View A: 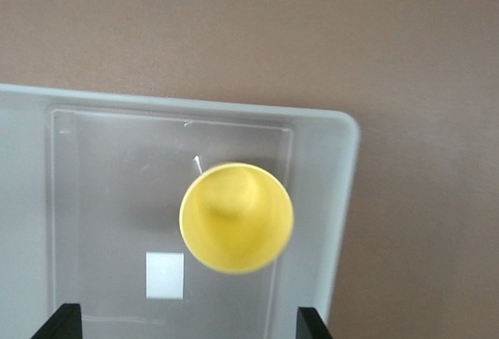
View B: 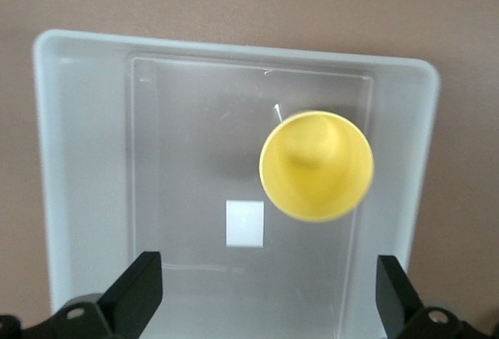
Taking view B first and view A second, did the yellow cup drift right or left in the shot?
Left.
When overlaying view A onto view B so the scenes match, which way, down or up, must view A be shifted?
Up.
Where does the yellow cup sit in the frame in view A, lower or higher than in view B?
Lower.
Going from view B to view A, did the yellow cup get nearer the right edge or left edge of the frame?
Left edge.
